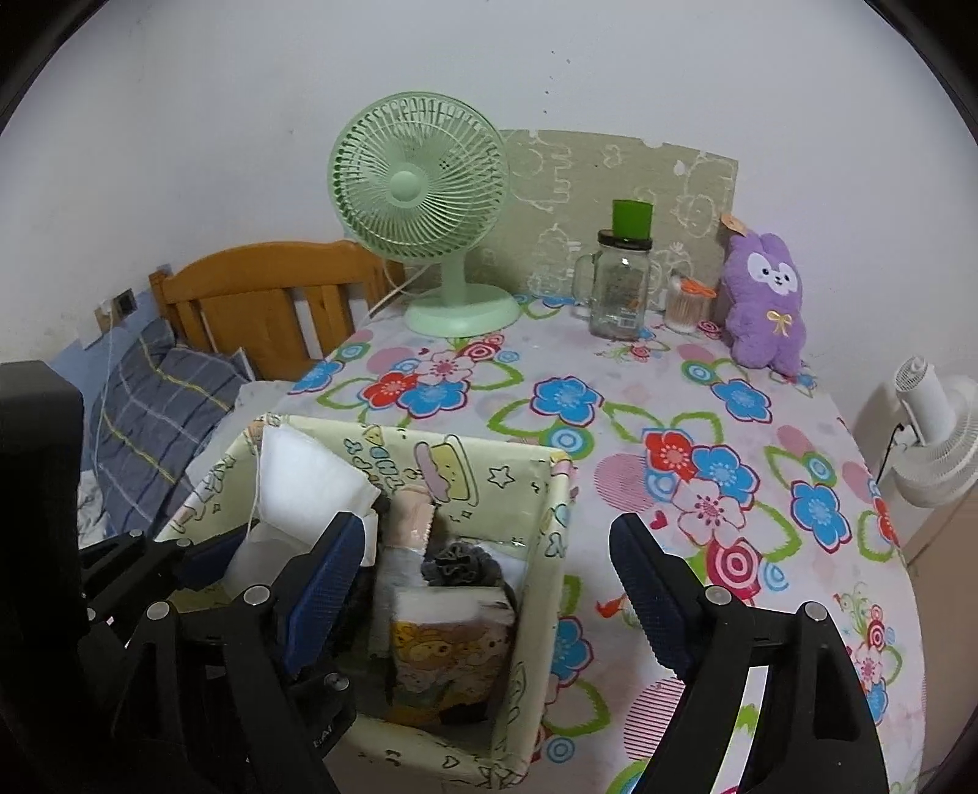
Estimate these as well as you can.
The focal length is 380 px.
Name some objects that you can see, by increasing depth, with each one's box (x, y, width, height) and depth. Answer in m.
1. tissue packet: [387, 587, 129, 140]; 0.128 m
2. tissue packet: [257, 424, 123, 125]; 0.132 m
3. green electric fan: [328, 92, 192, 245]; 0.331 m
4. purple plush toy: [722, 229, 84, 148]; 0.392 m
5. glass mason jar: [573, 230, 88, 111]; 0.418 m
6. small orange-lid jar: [664, 274, 52, 59]; 0.467 m
7. wooden headboard: [149, 241, 239, 140]; 0.781 m

